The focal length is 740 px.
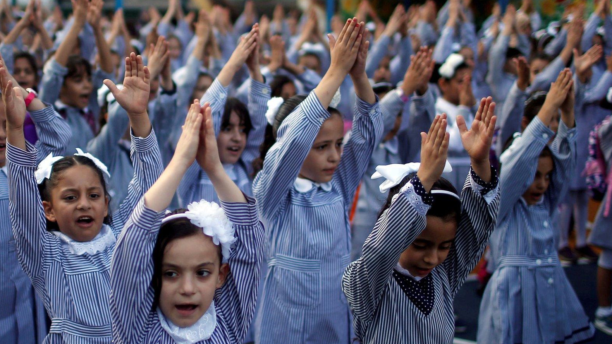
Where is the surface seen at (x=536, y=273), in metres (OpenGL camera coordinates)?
(0.95, -0.42, -3.09)

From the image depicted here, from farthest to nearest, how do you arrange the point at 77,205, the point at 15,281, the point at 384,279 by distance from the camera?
the point at 15,281, the point at 77,205, the point at 384,279

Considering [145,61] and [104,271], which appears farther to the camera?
[145,61]

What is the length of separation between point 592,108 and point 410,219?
5147 mm

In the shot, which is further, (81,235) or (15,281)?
(15,281)

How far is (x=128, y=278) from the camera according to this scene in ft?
5.70

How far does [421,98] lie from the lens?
389 centimetres

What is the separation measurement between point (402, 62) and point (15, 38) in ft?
10.6

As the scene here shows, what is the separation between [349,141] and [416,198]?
3.56 feet

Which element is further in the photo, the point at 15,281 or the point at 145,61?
the point at 145,61

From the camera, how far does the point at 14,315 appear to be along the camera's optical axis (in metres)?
2.87

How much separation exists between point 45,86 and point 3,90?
1.86 m

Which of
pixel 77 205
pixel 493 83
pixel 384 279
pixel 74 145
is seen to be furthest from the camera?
pixel 493 83

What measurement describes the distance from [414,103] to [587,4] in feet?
28.5

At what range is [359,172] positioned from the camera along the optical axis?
300cm

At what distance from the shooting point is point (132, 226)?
1710 millimetres

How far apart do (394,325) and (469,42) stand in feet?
20.6

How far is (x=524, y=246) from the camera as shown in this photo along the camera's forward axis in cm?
309

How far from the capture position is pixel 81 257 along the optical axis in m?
2.41

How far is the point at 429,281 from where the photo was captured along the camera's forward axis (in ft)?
7.17

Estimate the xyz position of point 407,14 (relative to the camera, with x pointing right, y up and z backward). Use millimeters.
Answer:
(983, 1528, -7289)

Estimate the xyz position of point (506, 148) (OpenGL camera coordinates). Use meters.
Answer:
(0.87, 0.10, -3.27)

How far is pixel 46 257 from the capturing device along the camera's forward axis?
93.6 inches
